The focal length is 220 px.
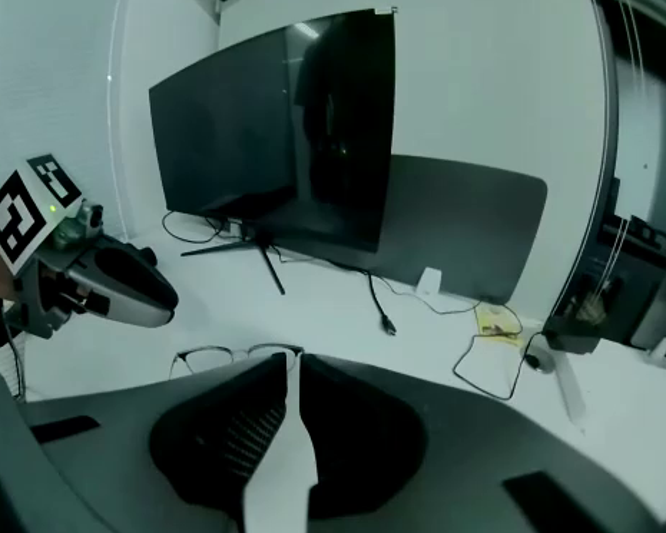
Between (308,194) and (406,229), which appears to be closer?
(308,194)

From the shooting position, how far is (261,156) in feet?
1.148

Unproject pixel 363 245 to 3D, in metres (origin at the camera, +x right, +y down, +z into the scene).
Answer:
(0.051, -0.034, 0.366)

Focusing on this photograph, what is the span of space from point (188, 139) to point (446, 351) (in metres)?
0.663

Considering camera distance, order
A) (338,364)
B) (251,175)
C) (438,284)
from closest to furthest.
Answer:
(338,364) → (251,175) → (438,284)

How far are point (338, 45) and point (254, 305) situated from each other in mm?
437

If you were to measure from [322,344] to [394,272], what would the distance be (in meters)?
0.230

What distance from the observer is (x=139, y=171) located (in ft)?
1.837

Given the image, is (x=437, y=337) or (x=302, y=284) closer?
(x=437, y=337)

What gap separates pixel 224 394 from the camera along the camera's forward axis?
61 mm

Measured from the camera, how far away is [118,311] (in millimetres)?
127

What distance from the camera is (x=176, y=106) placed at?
1.157ft

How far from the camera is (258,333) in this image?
0.310 meters

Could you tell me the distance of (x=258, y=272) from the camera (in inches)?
17.98

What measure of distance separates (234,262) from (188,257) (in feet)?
0.457

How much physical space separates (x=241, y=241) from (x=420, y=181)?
1.522ft

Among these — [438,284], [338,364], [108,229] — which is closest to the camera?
[338,364]

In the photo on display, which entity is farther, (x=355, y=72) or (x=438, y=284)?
(x=438, y=284)

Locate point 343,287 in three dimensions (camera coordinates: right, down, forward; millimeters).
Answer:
(20, 42, 442)

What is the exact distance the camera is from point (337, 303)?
1.297 feet

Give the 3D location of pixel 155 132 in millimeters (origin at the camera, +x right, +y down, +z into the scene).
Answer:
(-489, -377, 415)

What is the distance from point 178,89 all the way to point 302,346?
610mm

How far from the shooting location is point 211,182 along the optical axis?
42.1cm
